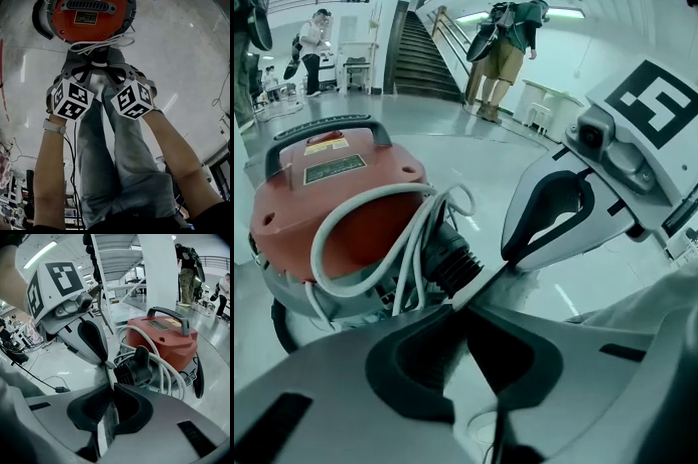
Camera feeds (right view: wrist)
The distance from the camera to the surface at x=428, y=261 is 14.3 centimeters.
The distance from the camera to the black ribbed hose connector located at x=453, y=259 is 14.7 centimeters.
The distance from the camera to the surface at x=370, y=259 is 12.5 centimeters.
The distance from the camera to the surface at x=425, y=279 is 14.9 centimeters.
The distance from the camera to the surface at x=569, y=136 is 10.9 centimeters.
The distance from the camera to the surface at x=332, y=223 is 7.8 centimeters.
